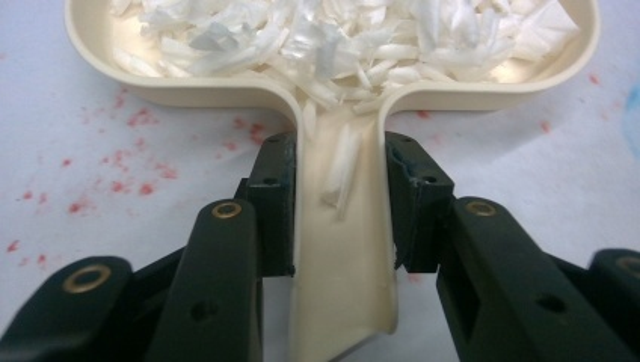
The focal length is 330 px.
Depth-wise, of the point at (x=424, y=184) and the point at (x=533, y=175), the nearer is the point at (x=424, y=184).
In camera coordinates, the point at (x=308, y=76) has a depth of 10.2 cm.
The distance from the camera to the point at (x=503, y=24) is 10.8 cm.
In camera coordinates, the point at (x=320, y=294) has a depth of 9.4 cm.
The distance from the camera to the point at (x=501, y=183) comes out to 11.7 cm.
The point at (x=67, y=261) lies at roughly 10.9 cm from the camera.
